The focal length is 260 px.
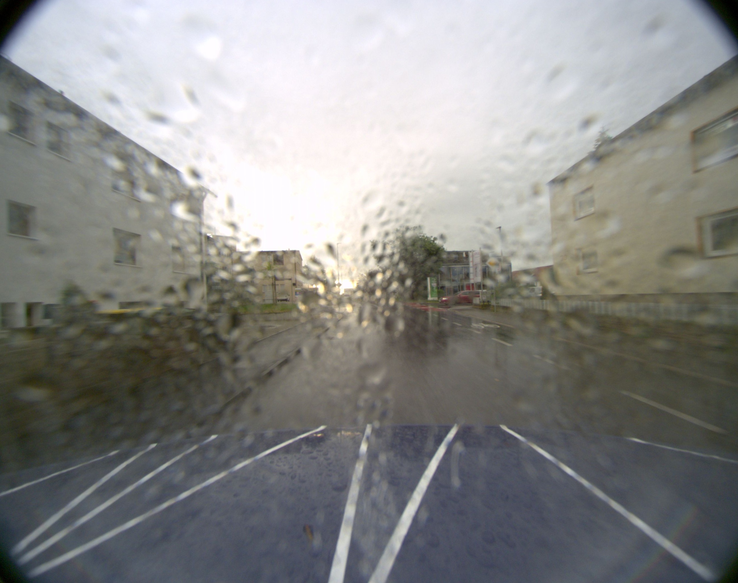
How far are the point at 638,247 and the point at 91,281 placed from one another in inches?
785

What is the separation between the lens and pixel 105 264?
900 centimetres

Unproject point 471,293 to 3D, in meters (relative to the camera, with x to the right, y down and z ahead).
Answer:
(9.91, -0.07, 25.35)

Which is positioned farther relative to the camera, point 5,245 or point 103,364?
point 5,245

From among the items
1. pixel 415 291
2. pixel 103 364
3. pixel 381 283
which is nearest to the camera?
pixel 103 364

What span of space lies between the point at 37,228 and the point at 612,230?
66.8 feet

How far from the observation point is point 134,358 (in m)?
4.82

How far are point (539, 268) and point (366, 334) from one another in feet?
280

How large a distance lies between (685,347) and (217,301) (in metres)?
18.6

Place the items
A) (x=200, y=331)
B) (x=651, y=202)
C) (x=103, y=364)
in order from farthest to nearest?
(x=651, y=202) > (x=200, y=331) > (x=103, y=364)

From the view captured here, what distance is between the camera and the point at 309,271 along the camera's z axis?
30.2 metres

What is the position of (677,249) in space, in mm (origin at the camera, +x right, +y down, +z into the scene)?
(10592, -1539, 8951)

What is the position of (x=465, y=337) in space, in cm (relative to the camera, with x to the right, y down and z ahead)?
(295, 133, 810)

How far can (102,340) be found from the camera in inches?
133

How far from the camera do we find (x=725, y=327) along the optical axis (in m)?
4.97

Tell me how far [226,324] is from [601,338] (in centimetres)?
973

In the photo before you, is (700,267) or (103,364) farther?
(700,267)

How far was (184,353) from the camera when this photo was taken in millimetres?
4828

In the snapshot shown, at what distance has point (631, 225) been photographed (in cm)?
1049

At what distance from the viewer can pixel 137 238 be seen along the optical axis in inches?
407

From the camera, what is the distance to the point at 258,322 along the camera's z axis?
1392cm

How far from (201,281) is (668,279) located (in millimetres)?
20078

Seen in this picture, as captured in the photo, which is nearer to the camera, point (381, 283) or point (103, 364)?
point (103, 364)
